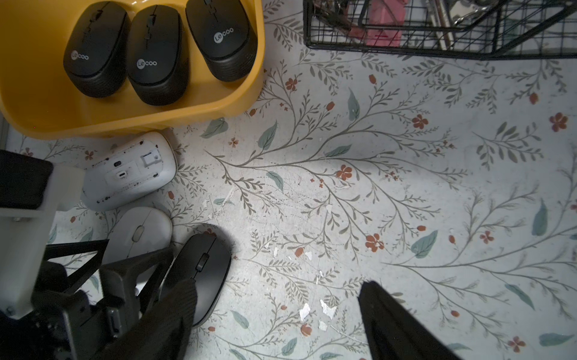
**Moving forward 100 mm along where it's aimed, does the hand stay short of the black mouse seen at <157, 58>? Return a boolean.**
true

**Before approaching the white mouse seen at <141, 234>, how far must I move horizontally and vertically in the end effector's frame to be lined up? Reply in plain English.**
The sideways and vertical offset from the gripper's axis to the white mouse seen at <141, 234> is 147 mm left and 59 mm down.

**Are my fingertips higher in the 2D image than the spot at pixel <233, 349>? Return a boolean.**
True.

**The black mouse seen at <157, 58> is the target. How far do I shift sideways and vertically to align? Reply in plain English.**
Aiming the tool tip at the black mouse seen at <157, 58> without moving forward requires 125 mm left and 97 mm up.

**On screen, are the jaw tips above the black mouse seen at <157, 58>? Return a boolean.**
False.

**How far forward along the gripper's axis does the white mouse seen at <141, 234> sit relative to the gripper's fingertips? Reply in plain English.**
The gripper's remaining advance to be level with the white mouse seen at <141, 234> is 102 mm.

